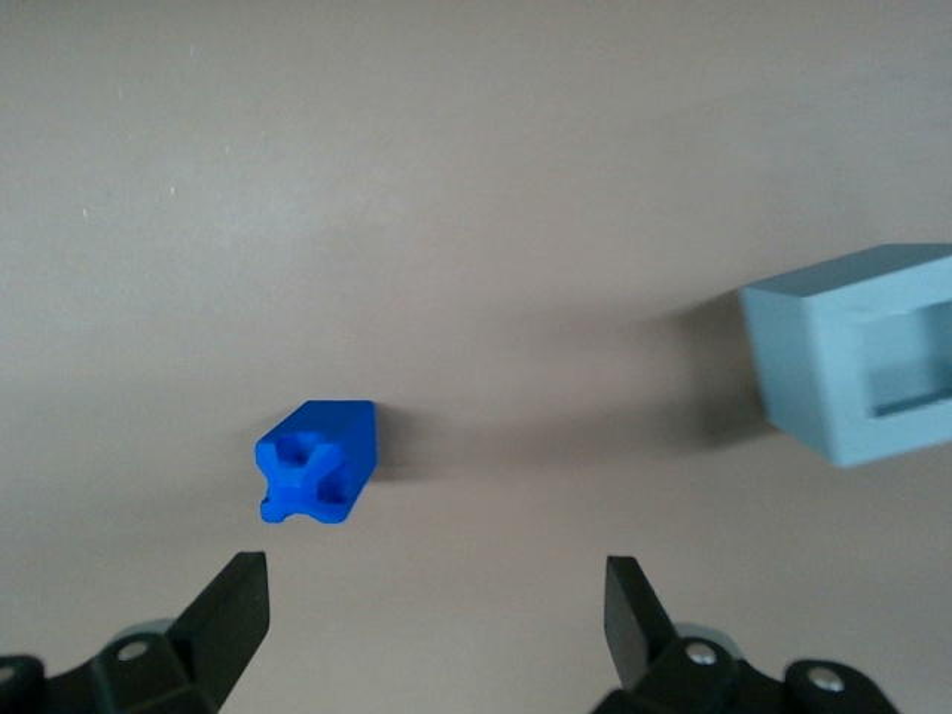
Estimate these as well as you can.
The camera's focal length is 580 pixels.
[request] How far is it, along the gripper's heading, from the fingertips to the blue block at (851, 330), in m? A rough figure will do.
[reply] 0.13 m
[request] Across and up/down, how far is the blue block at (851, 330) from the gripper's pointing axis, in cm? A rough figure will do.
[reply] Right 19 cm / up 5 cm
